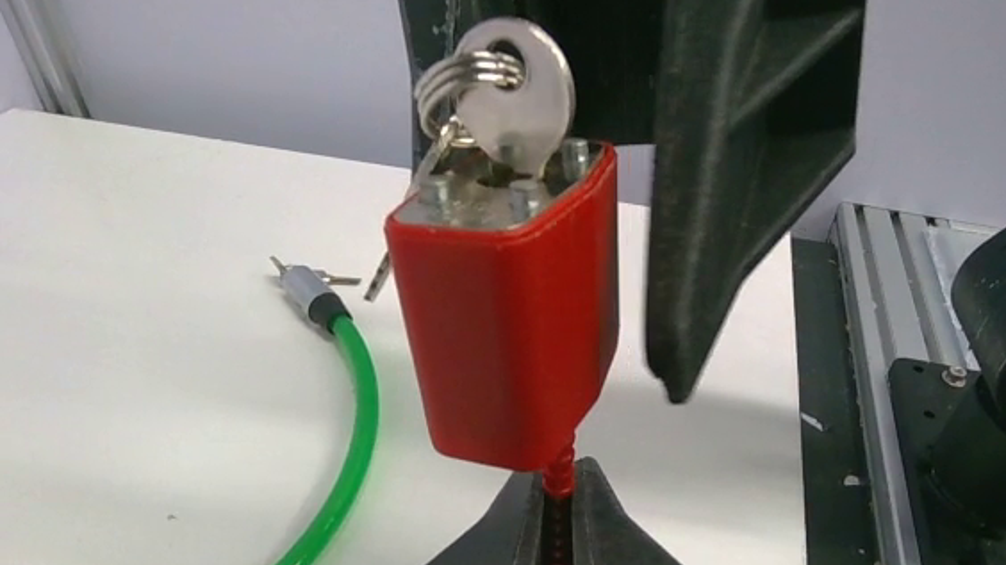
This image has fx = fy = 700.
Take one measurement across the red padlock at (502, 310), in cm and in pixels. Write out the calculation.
Real size ~ 3.6 cm
Edge pixels: (501, 181), (504, 466)
Size in pixels = sqrt((504 - 501)**2 + (466 - 181)**2) = 285 px
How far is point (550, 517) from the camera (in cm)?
11.3
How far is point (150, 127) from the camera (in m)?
0.67
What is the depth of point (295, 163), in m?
0.58
